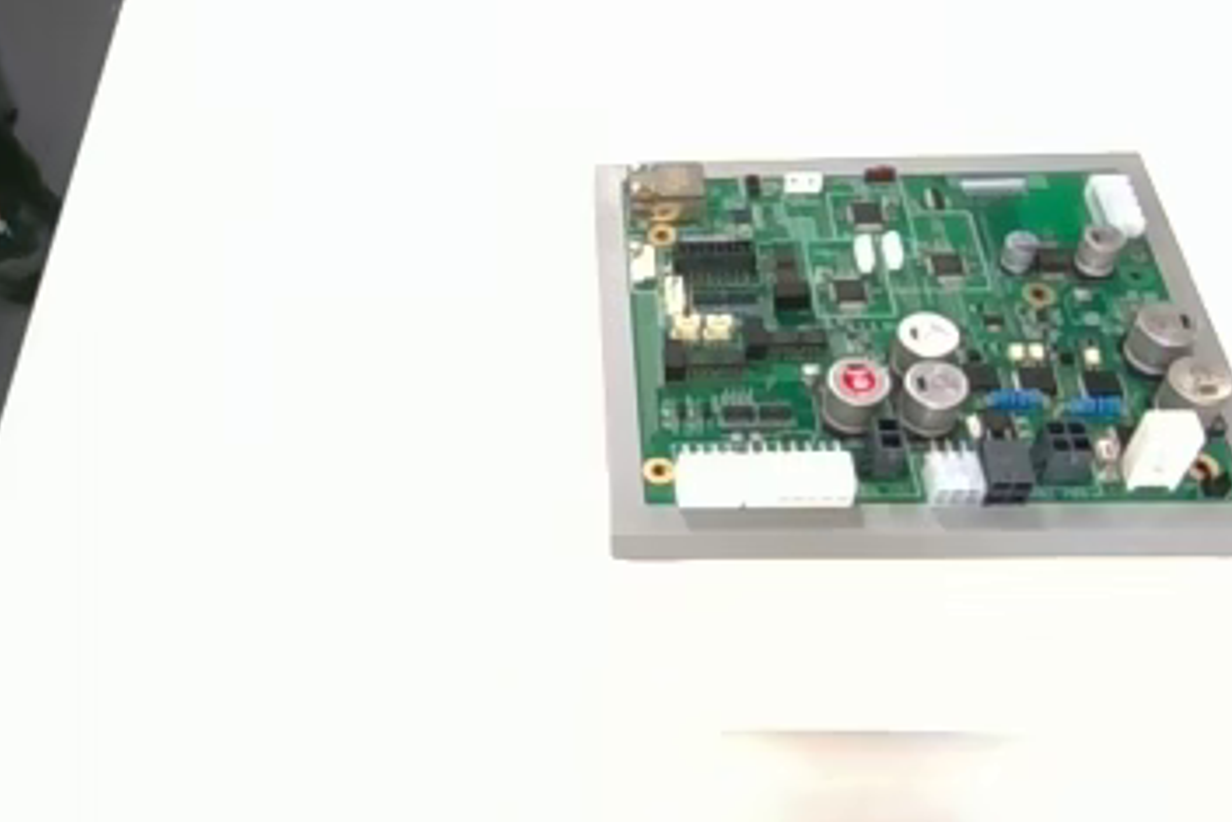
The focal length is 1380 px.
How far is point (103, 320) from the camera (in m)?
0.68
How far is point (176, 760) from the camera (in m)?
0.54
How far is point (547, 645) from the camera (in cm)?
56.1
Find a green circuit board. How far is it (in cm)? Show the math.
Position in the image: (736, 309)
Endpoints: (634, 334), (1131, 338)
Size in pixels = √((1131 − 634)² + (338 − 334)²) = 497 px
Actual size ≈ 16.0 cm
Depth = focal length × actual size / size in pixels = 1380 × 16.0 / 497 = 44.4 cm
